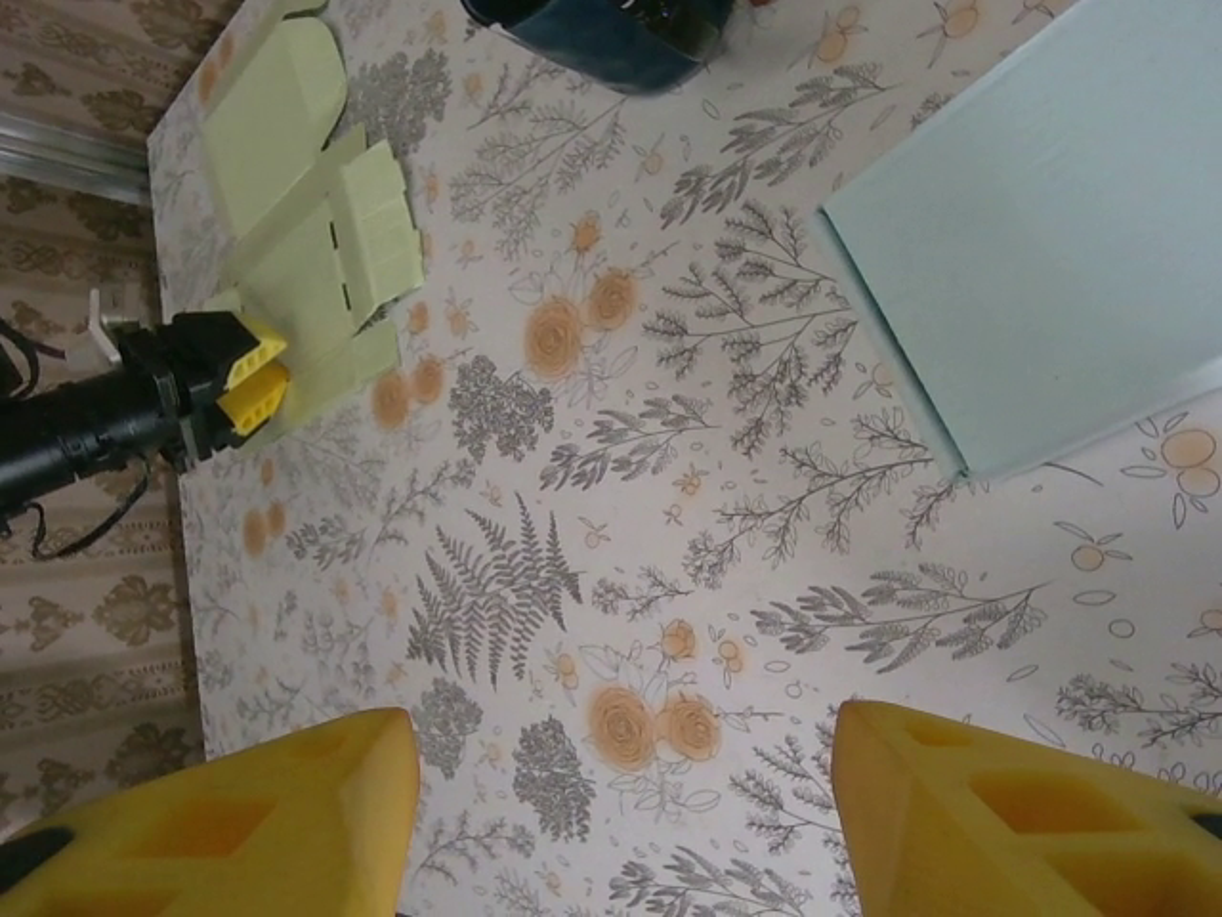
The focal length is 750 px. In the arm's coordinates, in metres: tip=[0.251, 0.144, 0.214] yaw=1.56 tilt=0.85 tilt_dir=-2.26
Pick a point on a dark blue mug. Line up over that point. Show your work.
Dark blue mug: at (638, 46)
Going straight down, the gripper lands at: (1023, 585)
Error right in the image ≈ -0.119 m
Error up in the image ≈ 0.212 m
Image right, in the arm's axes = (cos(yaw), sin(yaw)) = (cos(1.56), sin(1.56)) = (0.011, 1.000)
Image up, in the arm's axes = (-sin(yaw), cos(yaw)) = (-1.000, 0.011)
Move = error right * image right + error up * image up = -0.119 * (0.011, 1.000) + 0.212 * (-1.000, 0.011) = (-0.213, -0.117) m
Target = tip + move = (0.251, 0.144) + (-0.213, -0.117) = (0.038, 0.027) m
Length of the move = sqrt((-0.213)^2 + (-0.117)^2) = 0.243 m
Lined up to begin with (within 0.02 m)? 0.243 >= 0.02, so no
